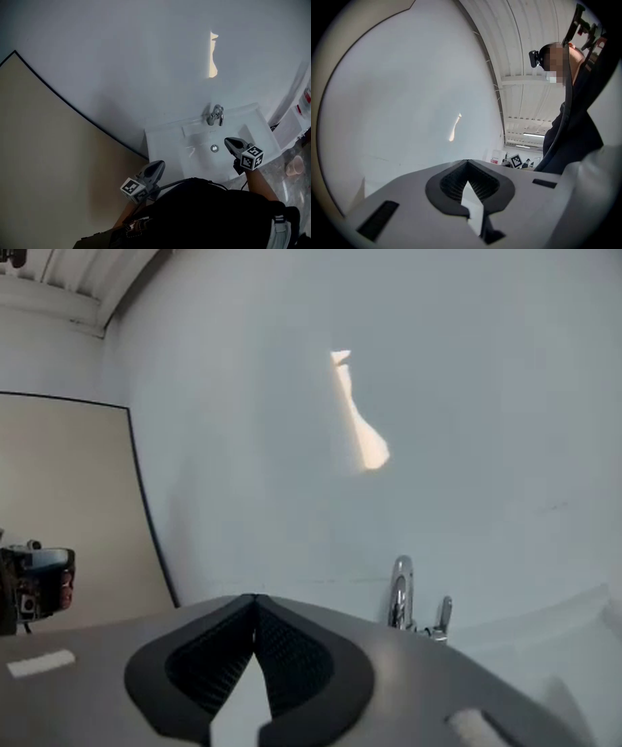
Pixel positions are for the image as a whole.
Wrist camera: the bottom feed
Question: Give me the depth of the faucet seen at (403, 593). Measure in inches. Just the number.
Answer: 12.2

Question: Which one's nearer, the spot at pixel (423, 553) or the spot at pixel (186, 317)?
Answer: spot at pixel (423, 553)

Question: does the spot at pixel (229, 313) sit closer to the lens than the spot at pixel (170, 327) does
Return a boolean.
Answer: true

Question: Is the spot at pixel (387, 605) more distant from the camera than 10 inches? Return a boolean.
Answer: true

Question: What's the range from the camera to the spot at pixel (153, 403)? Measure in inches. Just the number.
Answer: 25.5

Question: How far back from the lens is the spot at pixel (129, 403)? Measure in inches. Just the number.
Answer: 28.2

